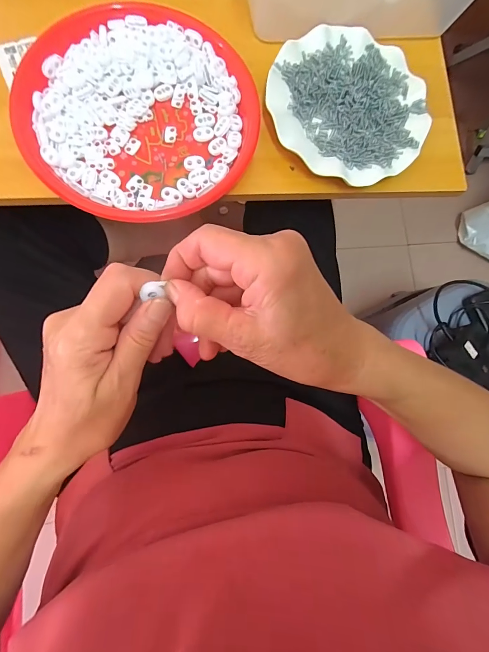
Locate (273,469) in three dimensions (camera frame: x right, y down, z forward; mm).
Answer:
(25, 125, 289)

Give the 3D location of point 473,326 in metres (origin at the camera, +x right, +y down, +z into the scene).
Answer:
(0.374, 0.000, 0.543)

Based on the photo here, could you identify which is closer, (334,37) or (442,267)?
(334,37)

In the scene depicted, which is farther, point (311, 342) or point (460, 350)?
point (460, 350)

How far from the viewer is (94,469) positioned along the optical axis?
32.3 cm

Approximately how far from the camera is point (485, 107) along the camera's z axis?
32.90 inches

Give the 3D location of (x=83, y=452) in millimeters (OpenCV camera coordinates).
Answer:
(-95, 75, 196)

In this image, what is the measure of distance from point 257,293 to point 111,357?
0.092 meters

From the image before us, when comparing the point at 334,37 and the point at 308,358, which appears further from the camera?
the point at 334,37

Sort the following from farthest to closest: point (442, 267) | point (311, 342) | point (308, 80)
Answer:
1. point (442, 267)
2. point (308, 80)
3. point (311, 342)

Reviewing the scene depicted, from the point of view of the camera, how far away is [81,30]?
1.115 ft

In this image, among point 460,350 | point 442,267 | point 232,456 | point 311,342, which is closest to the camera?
point 311,342

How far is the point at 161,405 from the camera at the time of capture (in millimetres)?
404

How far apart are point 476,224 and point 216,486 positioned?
2.988ft

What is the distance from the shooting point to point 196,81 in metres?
0.357

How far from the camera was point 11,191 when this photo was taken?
39.0 cm

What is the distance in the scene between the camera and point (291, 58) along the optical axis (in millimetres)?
360

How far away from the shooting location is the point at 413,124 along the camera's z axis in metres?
0.371

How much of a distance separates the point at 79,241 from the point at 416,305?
0.548 meters

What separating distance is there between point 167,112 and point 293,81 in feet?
0.464

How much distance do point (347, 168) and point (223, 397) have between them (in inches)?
11.90

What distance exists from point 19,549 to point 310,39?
0.537 metres

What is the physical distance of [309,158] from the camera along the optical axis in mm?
355
